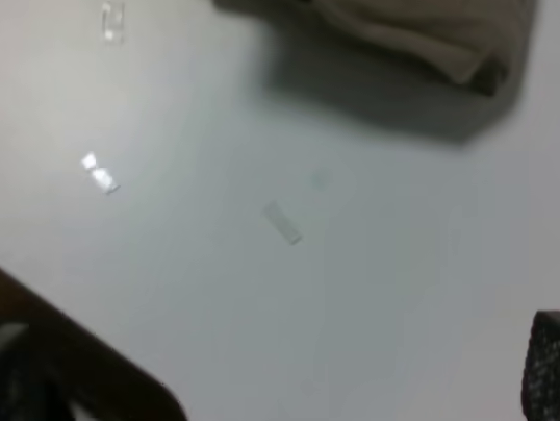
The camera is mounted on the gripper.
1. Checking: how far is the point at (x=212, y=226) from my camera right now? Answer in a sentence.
From the look of it, the point at (x=212, y=226) is 40.0 centimeters from the camera.
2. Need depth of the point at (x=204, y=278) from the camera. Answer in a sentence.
The z-distance from the camera to the point at (x=204, y=278) is 39.2 centimeters.
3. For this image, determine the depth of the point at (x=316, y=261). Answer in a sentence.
Measured from the camera, the point at (x=316, y=261) is 39.3 centimeters away.
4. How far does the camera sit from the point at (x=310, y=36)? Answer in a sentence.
The range from the camera to the point at (x=310, y=36) is 42.7 centimeters.
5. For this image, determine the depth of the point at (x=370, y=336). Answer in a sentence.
The range from the camera to the point at (x=370, y=336) is 38.3 centimeters.
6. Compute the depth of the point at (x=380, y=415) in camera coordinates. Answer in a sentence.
From where the picture was taken, the point at (x=380, y=415) is about 37.1 centimeters away.
